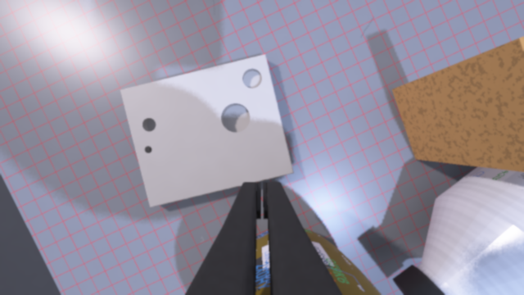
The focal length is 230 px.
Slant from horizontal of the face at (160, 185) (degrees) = 0
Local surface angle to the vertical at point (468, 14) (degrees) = 90
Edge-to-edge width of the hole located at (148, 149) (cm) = 0.4
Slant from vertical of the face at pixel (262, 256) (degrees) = 4
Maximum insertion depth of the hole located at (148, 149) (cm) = 0.7
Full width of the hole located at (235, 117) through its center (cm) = 1.8
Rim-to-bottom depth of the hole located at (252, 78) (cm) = 0.5
